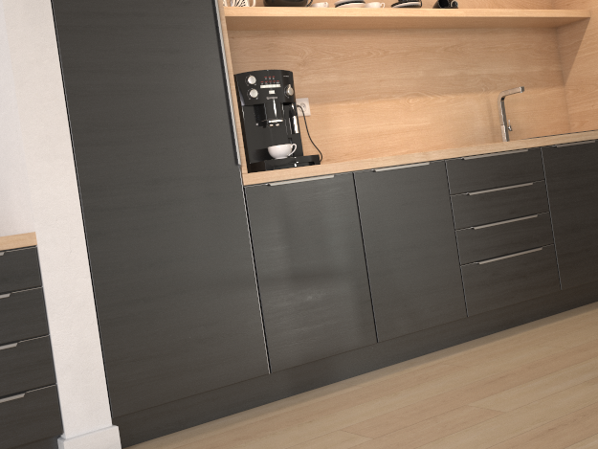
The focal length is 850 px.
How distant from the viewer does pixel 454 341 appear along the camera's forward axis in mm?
3678

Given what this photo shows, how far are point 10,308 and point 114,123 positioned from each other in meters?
0.68

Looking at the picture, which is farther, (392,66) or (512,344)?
(392,66)

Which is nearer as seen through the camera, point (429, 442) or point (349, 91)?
point (429, 442)

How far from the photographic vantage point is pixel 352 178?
3.36 m

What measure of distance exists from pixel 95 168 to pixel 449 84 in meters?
2.30

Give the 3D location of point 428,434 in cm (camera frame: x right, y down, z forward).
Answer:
(38, 61, 249)

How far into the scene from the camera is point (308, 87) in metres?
3.99

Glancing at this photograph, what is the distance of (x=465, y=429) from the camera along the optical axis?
2.48 m

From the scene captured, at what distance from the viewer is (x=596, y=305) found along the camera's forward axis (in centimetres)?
409

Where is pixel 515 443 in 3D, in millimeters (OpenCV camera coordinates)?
(582, 589, 2282)

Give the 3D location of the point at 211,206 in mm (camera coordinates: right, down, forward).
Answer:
(-307, -65, 3025)

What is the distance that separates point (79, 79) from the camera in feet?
9.15

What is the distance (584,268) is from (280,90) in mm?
1809

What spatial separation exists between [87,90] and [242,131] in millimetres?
675

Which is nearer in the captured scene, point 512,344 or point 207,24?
point 207,24

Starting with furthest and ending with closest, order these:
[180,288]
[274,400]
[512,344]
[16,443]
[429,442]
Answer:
[512,344]
[274,400]
[180,288]
[16,443]
[429,442]

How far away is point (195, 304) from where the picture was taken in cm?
297

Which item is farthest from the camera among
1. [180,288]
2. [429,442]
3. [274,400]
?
[274,400]

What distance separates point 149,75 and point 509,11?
7.45ft

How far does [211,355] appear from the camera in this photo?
9.84 ft

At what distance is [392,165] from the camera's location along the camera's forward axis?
3.48 metres

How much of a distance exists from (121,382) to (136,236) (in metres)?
0.48
